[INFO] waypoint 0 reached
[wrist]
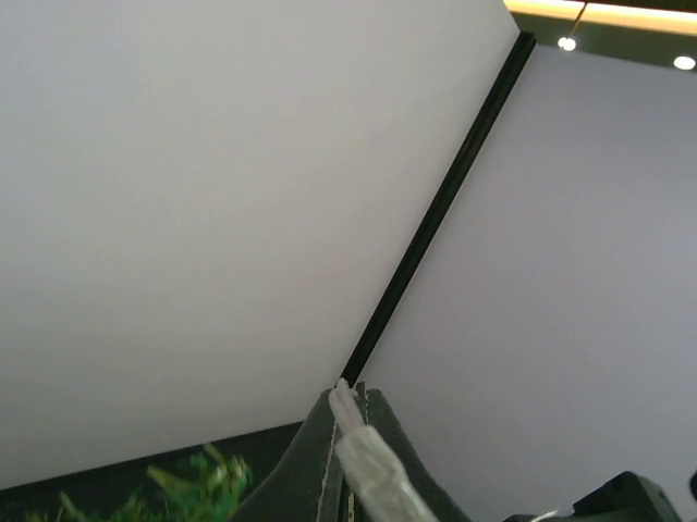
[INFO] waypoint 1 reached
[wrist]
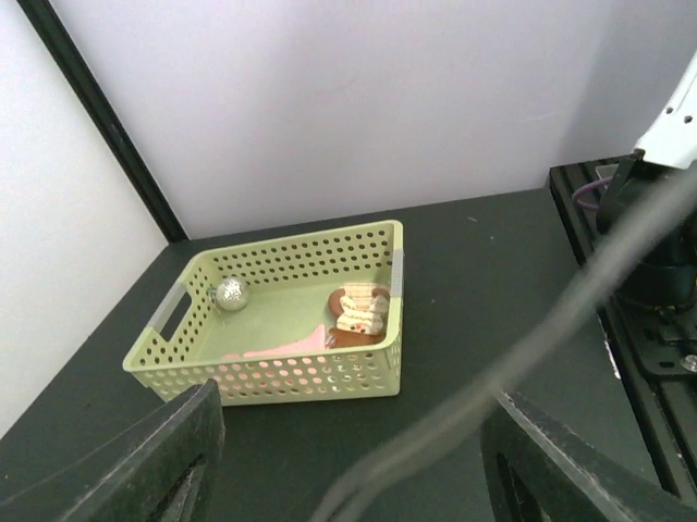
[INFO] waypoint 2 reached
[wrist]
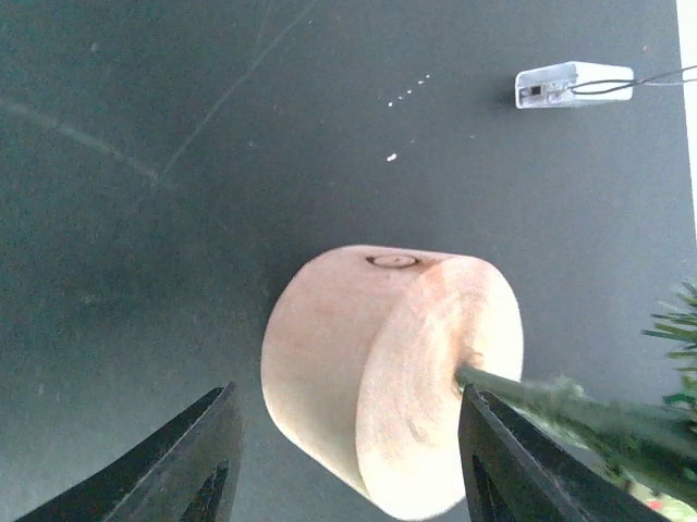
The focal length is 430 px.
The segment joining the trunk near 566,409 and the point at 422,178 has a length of 11.1 cm.
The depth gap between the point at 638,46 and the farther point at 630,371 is 5.6 cm.
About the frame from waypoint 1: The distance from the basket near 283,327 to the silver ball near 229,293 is 9.5 cm.
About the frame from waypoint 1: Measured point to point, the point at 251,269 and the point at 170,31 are 39.8 cm apart.
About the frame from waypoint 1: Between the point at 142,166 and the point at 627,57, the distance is 81.5 cm.
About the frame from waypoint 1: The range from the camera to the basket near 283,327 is 54.9 cm.
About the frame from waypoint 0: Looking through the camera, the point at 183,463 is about 72.8 cm away.
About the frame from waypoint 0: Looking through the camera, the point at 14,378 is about 49.5 cm away.
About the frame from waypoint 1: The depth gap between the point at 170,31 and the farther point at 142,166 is 15.7 cm.
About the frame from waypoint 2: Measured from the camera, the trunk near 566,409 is 10.6 cm away.
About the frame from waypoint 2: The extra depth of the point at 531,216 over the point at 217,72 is 12.5 cm.
